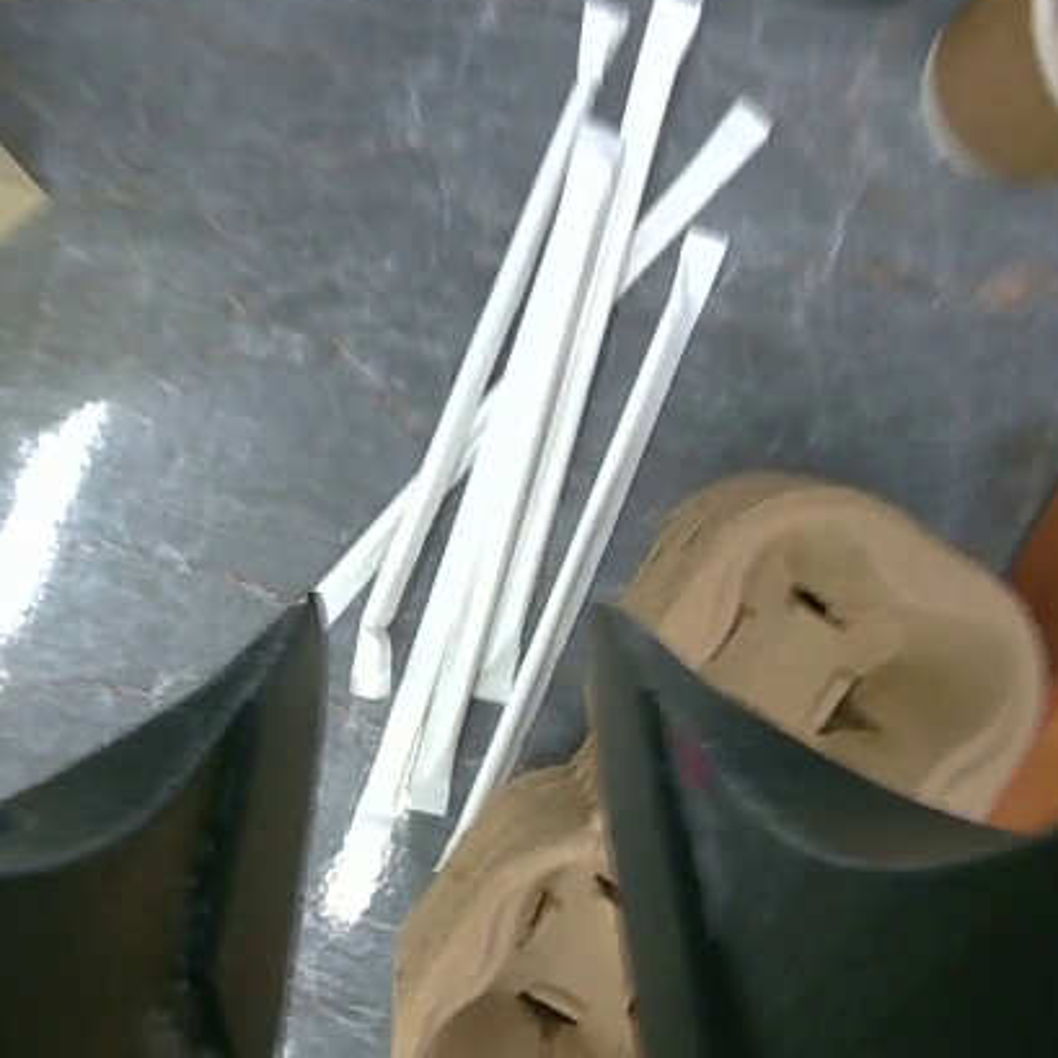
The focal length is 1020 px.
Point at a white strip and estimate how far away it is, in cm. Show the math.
Position in the image: (604, 19)
Edge pixels: (360, 697), (608, 2)
Span in pixels = sqrt((608 - 360)**2 + (697 - 2)**2) = 738 px
Actual span ~ 24.2 cm
Distance from the camera = focal length * actual span / span in pixels = 1020 * 24.2 / 738 = 33.4 cm
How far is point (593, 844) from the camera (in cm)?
26.9
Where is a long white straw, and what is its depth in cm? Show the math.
Position in the image: (562, 368)
Edge pixels: (512, 388), (581, 409)
Span in pixels = sqrt((581 - 512)**2 + (409 - 388)**2) = 72 px
Actual span ~ 2.4 cm
Distance from the camera = focal length * actual span / span in pixels = 1020 * 2.4 / 72 = 34.0 cm
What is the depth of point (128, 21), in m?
0.326
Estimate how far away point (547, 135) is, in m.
0.333
